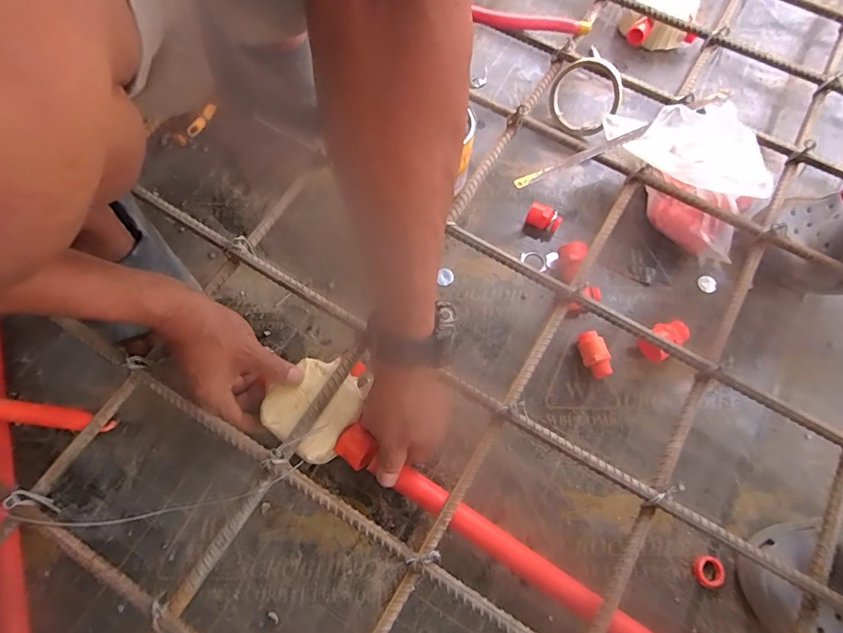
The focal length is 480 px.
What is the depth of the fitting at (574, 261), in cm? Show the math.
Edge pixels: (585, 242), (564, 280)
Real size ≈ 5.0 cm
Size in the image = √((585 − 564)² + (280 − 242)²) = 43 px
Distance from the camera = focal length × real size ÷ size in the image = 480 × 5.0 ÷ 43 = 55.8 cm
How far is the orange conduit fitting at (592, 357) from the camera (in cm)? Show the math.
Edge pixels: (585, 331), (604, 377)
Real size ≈ 5.4 cm
Size in the image = √((604 − 585)² + (377 − 331)²) = 50 px
Distance from the camera = focal length × real size ÷ size in the image = 480 × 5.4 ÷ 50 = 51.8 cm
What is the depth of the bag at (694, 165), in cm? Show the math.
Edge pixels: (653, 119), (729, 263)
Real size ≈ 18.4 cm
Size in the image = √((729 − 653)² + (263 − 119)²) = 163 px
Distance from the camera = focal length × real size ÷ size in the image = 480 × 18.4 ÷ 163 = 54.2 cm
